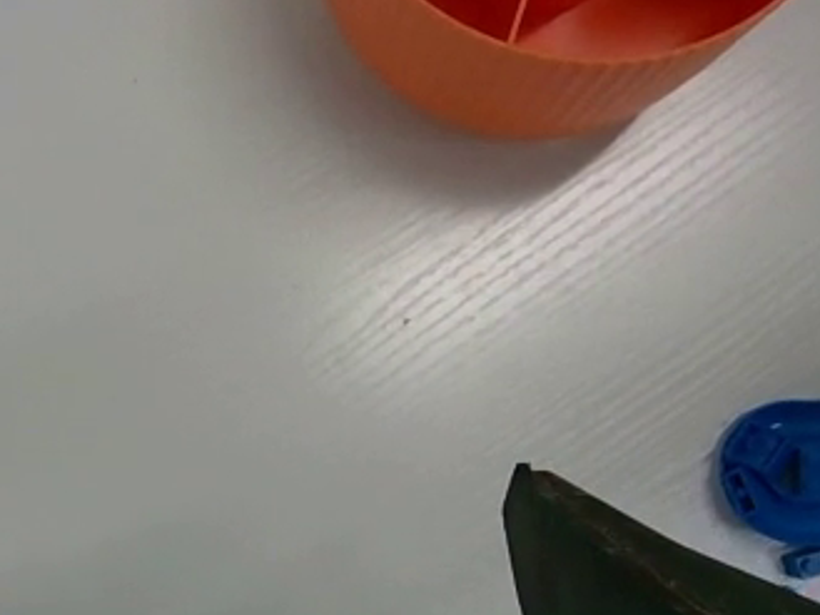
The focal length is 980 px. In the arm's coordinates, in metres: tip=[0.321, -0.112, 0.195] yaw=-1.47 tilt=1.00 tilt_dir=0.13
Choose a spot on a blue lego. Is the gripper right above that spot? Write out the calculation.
Blue lego: pixel (781, 469)
Spot straight below the gripper: (272, 491)
Gap right in the image ≈ 0.168 m
Gap up in the image ≈ 0.005 m
Image right, in the arm's axes = (cos(yaw), sin(yaw)) = (cos(-1.47), sin(-1.47)) = (0.101, -0.995)
Image up, in the arm's axes = (-sin(yaw), cos(yaw)) = (0.995, 0.101)
Move = gap right × image right + gap up × image up = 0.168 × (0.101, -0.995) + 0.005 × (0.995, 0.101) = (0.022, -0.167) m
Goal = tip + move = (0.321, -0.112) + (0.022, -0.167) = (0.343, -0.279) m
Distance to move = √(0.022² + (-0.167)²) = 0.168 m
Lined up (within 0.02 m)? 0.168 ≥ 0.02, so no
